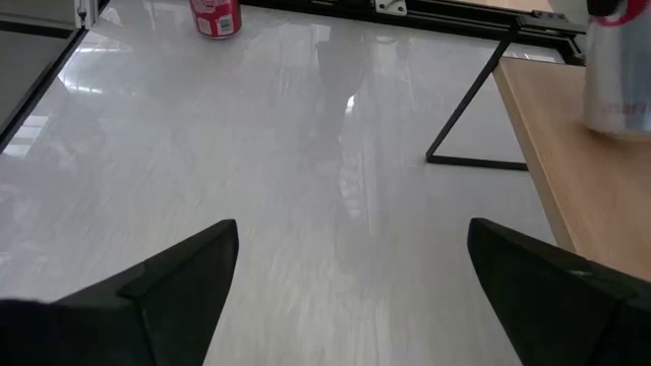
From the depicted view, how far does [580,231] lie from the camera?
195mm

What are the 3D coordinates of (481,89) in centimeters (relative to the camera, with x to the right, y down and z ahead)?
(23.4, -13.7, 48.4)

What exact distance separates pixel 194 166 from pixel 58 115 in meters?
0.173

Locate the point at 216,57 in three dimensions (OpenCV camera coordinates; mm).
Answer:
(-149, -173, 454)

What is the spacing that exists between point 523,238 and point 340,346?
23.2cm

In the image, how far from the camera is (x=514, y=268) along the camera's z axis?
0.086 meters

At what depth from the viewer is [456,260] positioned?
0.333m

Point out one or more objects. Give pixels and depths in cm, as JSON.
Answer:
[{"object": "table", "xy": [356, 264], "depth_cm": 31.8}]

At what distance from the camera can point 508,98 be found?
0.843 ft

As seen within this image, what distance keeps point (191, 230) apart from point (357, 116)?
0.241 meters

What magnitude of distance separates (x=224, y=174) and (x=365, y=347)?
0.220 metres

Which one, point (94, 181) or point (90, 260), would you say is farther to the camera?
point (94, 181)

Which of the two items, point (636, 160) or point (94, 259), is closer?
point (636, 160)

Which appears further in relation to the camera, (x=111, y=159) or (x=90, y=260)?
(x=111, y=159)

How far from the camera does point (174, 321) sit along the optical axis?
69mm

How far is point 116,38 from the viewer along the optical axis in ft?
1.484

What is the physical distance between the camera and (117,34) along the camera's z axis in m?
0.458

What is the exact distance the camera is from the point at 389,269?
0.320m
